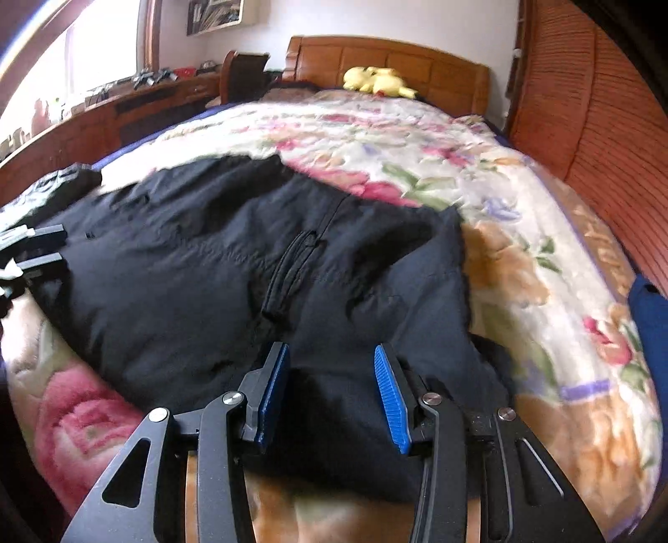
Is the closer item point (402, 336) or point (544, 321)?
point (402, 336)

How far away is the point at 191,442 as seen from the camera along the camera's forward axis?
0.061 meters

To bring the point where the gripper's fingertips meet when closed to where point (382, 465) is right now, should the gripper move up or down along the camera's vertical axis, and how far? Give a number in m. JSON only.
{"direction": "down", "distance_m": 0.043}

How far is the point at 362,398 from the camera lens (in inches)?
4.52

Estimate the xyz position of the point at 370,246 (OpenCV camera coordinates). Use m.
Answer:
(0.027, -0.028, 0.194)

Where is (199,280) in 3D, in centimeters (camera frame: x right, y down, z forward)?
(-9.5, -0.2, 16.7)

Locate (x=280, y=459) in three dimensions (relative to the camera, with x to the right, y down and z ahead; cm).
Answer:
(-2.5, 8.0, 9.7)

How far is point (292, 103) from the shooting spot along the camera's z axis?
1.008 m

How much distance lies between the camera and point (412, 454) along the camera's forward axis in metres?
0.064

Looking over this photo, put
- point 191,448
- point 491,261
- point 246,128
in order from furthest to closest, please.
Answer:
point 246,128, point 491,261, point 191,448

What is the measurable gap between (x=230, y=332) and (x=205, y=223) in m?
0.120

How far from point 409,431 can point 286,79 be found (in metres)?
1.966

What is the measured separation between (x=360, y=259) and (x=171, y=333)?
0.453 ft

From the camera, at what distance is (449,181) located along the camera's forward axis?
0.397 meters

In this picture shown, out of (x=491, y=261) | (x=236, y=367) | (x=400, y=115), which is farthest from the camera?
(x=400, y=115)

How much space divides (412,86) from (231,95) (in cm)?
108.8

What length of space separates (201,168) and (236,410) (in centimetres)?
28.6

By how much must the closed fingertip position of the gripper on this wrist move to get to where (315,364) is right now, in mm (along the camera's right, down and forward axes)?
(-11, 7, 4)

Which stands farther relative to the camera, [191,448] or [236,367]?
[236,367]

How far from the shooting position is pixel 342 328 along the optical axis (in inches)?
5.91

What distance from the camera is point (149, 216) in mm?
215

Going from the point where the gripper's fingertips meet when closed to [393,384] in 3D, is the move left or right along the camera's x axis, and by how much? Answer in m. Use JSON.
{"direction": "right", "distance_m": 0.021}

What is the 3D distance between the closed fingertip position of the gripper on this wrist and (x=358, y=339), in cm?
2.1

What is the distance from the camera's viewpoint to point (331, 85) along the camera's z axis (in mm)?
1327

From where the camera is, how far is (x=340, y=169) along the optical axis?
14.48 inches

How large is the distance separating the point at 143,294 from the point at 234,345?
85 mm

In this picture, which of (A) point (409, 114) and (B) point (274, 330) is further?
(A) point (409, 114)
